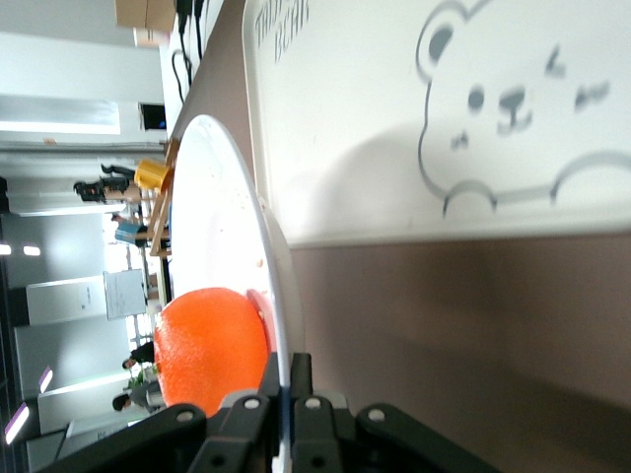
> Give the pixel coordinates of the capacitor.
No capacitor in this image
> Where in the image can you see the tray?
(443, 98)
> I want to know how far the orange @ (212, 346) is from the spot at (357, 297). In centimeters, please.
11.5 cm
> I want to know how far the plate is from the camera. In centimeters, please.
28.9 cm
